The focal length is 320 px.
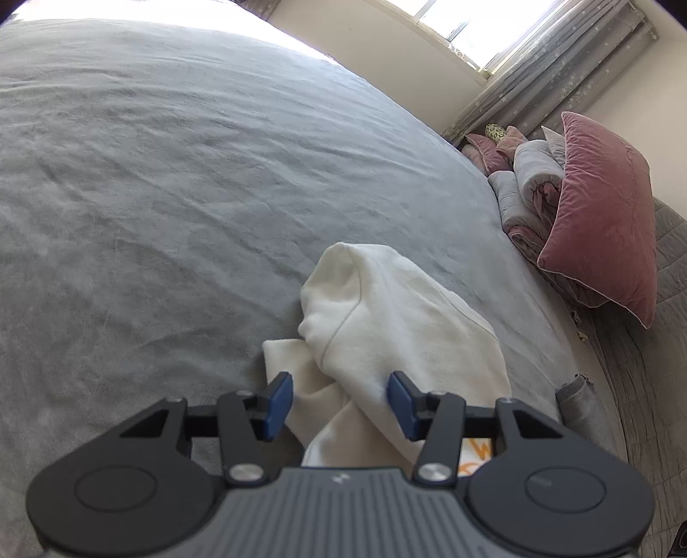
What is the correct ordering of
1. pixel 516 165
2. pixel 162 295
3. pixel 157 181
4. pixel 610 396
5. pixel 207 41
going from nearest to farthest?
pixel 162 295 → pixel 157 181 → pixel 207 41 → pixel 610 396 → pixel 516 165

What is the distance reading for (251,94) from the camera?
43.7 centimetres

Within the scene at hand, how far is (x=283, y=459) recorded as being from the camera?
0.150 m

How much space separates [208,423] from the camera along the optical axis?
84 mm

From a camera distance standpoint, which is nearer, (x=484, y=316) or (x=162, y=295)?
(x=162, y=295)

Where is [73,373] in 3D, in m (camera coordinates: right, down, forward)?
(-0.137, 0.045, 0.115)

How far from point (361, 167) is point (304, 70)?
48.0 cm

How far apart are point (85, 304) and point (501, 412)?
204 millimetres

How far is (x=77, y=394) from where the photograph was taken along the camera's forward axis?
0.111m

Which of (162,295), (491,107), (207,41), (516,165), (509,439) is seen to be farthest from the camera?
(491,107)

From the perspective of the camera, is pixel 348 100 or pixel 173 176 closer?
pixel 173 176

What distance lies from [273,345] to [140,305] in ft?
0.279

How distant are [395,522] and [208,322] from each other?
16.9cm

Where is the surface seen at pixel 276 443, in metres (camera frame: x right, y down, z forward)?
(-0.036, 0.087, 0.153)

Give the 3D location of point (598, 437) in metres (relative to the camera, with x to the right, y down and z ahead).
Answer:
(0.423, 0.249, 0.355)

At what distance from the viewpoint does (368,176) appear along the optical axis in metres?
0.476

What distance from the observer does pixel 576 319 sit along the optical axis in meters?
0.808

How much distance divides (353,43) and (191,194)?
2.303 meters

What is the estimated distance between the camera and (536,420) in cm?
7.6

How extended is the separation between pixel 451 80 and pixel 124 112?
2.290m

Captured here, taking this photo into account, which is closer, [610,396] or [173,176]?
[173,176]

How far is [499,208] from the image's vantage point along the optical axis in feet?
3.315

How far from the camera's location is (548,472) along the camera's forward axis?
2.01 inches
